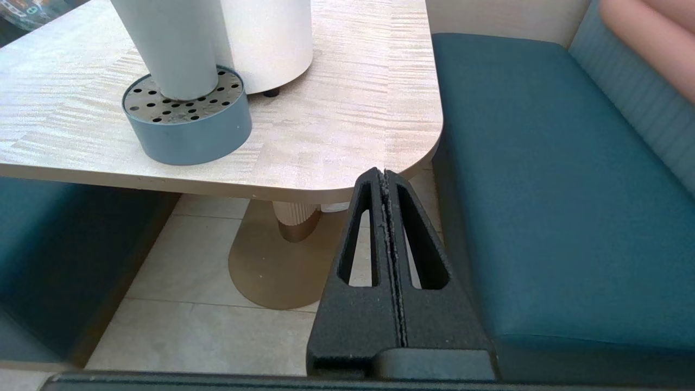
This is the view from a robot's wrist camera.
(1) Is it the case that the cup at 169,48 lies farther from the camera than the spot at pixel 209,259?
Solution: no
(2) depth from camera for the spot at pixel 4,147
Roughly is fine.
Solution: About 38 centimetres from the camera.
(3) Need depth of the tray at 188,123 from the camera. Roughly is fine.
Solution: About 32 centimetres from the camera.
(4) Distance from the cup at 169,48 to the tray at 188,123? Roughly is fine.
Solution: Roughly 7 centimetres.
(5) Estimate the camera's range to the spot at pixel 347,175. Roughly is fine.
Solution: I'd estimate 33 centimetres.
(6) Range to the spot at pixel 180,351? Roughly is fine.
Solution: Maybe 87 centimetres.
